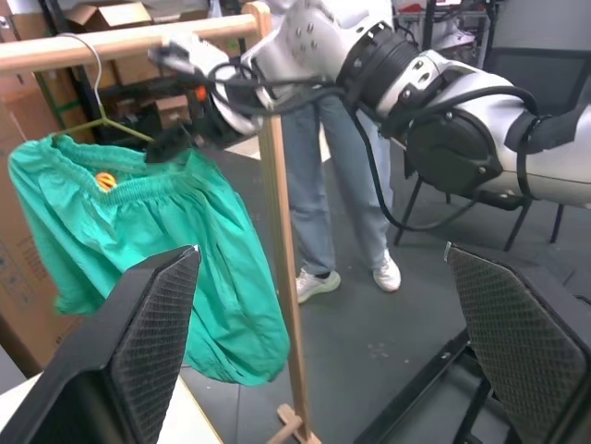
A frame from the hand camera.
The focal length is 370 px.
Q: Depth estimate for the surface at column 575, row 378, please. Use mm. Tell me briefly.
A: About 62 millimeters from the camera.
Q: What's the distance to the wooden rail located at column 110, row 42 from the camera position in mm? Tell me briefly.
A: 370 millimeters, roughly.
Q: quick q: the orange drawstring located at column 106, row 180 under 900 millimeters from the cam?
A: Yes.
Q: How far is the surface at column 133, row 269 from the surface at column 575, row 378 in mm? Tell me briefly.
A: Around 87 millimeters, point to point.
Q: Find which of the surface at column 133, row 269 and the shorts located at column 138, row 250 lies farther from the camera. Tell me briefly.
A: The farther one is the shorts located at column 138, row 250.
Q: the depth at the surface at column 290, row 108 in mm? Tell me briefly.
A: It's roughly 323 millimeters from the lens.
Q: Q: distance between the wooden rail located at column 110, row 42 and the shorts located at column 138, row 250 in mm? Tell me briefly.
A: approx 219 millimeters
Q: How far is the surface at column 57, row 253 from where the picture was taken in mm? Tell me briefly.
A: The surface at column 57, row 253 sits about 409 millimeters away.
